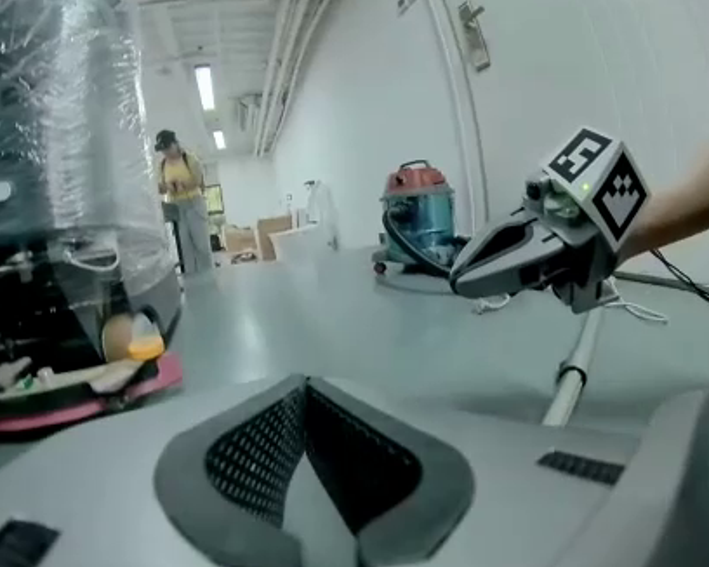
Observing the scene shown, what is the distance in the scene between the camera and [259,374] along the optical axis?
478mm

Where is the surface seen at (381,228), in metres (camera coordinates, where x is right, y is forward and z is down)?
(0.224, 2.097, -0.438)

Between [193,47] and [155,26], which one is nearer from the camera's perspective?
[155,26]

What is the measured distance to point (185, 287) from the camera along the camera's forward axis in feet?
4.215

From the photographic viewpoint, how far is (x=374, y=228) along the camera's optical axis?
2206 mm

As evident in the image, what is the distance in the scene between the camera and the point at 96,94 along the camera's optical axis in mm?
258

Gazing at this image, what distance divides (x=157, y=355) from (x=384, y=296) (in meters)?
0.696

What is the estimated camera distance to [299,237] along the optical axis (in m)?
2.894

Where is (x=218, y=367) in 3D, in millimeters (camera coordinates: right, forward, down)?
(-279, 497, 186)

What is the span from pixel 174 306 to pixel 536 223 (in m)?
0.868

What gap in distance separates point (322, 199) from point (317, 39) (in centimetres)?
187.9

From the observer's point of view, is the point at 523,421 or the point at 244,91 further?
the point at 244,91

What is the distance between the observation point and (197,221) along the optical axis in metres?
2.023

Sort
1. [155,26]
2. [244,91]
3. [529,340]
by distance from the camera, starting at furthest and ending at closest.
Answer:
[244,91]
[155,26]
[529,340]

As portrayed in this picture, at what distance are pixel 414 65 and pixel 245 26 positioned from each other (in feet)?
7.569

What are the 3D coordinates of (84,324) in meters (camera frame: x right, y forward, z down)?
(-0.504, 0.342, 0.098)

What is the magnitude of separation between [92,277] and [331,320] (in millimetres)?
571

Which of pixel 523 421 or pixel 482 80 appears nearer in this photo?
pixel 523 421

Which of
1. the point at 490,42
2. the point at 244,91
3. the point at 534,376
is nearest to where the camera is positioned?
the point at 534,376

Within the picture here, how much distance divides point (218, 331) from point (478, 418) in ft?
2.164

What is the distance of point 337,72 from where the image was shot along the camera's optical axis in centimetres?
197.9

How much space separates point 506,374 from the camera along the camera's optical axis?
422mm

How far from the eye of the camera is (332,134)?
2.449 meters
